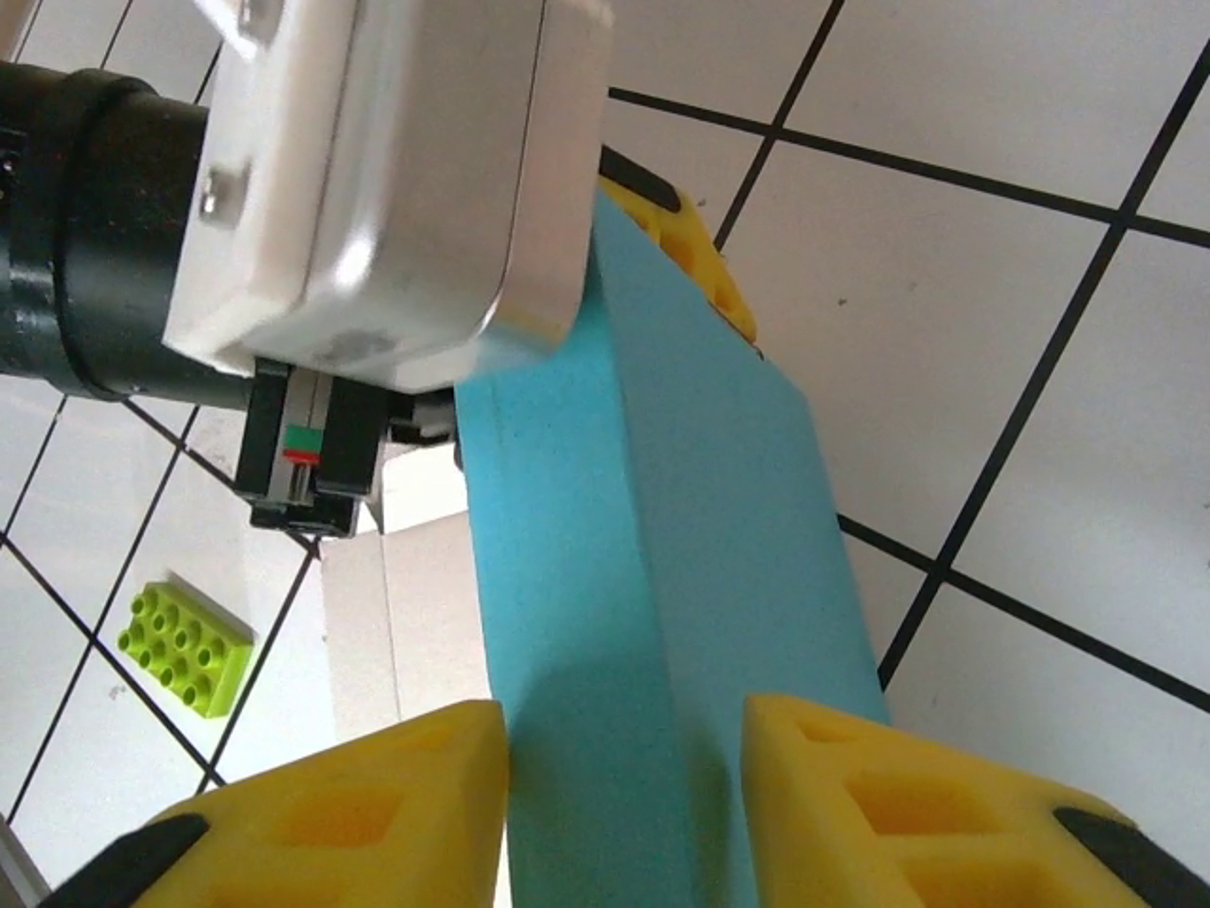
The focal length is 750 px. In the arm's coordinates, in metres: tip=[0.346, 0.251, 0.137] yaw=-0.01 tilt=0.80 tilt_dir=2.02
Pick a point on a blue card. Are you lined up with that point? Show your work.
Blue card: at (643, 606)
Going straight down, the gripper lands at: (621, 737)
Offset right in the picture ≈ 0.008 m
Offset up in the picture ≈ 0.016 m
Picture right, in the arm's axes = (cos(yaw), sin(yaw)) = (cos(-0.01), sin(-0.01)) = (1.000, -0.010)
Picture up, in the arm's axes = (-sin(yaw), cos(yaw)) = (0.010, 1.000)
Move = offset right * picture right + offset up * picture up = 0.008 * (1.000, -0.010) + 0.016 * (0.010, 1.000) = (0.008, 0.016) m
Target = tip + move = (0.346, 0.251) + (0.008, 0.016) = (0.354, 0.267) m
Length of the move = sqrt(0.008^2 + 0.016^2) = 0.018 m
Lined up (within 0.02 m)? 0.018 < 0.02, so yes
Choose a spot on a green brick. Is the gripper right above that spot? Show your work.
Green brick: at (191, 649)
Going straight down, the gripper lands at: (621, 737)
Offset right in the picture ≈ -0.241 m
Offset up in the picture ≈ 0.011 m
Picture right, in the arm's axes = (cos(yaw), sin(yaw)) = (cos(-0.01), sin(-0.01)) = (1.000, -0.010)
Picture up, in the arm's axes = (-sin(yaw), cos(yaw)) = (0.010, 1.000)
Move = offset right * picture right + offset up * picture up = -0.241 * (1.000, -0.010) + 0.011 * (0.010, 1.000) = (-0.241, 0.013) m
Target = tip + move = (0.346, 0.251) + (-0.241, 0.013) = (0.105, 0.264) m
Length of the move = sqrt((-0.241)^2 + 0.013^2) = 0.241 m
Lined up (within 0.02 m)? 0.241 >= 0.02, so no
